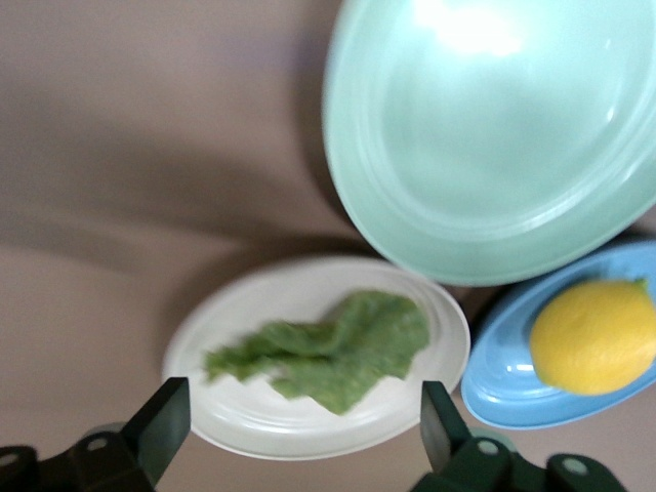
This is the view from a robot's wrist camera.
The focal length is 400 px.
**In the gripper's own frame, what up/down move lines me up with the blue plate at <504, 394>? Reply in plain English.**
The gripper's vertical error to the blue plate at <504, 394>, expressed in its own frame, is 7.5 cm down.

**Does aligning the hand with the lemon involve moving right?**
yes

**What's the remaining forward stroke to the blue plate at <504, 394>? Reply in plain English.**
In the gripper's forward direction, the gap from the tips to the blue plate at <504, 394> measures 16.6 cm.

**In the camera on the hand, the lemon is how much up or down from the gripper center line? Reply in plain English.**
For the arm to point straight at the lemon, its up/down shift in the gripper's own frame is 0.1 cm up.

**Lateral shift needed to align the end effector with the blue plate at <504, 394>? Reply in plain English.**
Measured left/right from the fingertips, the blue plate at <504, 394> sits 15.8 cm to the right.

